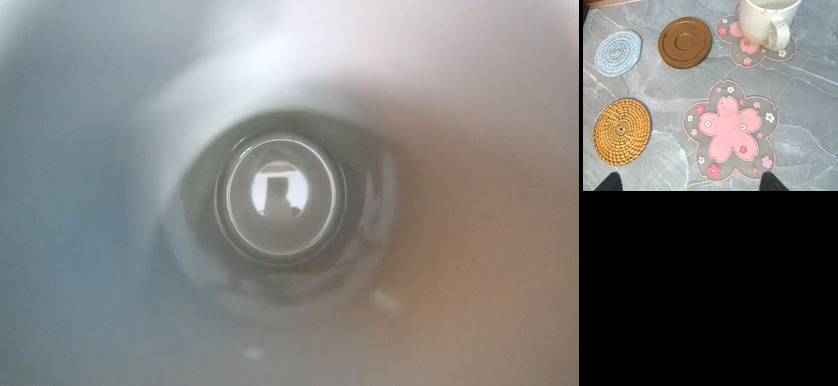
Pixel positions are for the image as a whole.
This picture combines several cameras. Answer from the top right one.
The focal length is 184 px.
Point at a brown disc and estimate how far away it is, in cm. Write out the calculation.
Location: (685, 42)
Edge pixels: (658, 43), (711, 43)
Size in the image = 711 - 658 = 53 px
Real size ≈ 10.9 cm
Depth = focal length · real size / size in the image = 184 · 10.9 / 53 = 37.8 cm
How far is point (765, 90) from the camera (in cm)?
31.6
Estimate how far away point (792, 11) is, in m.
0.261
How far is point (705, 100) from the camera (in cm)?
32.7
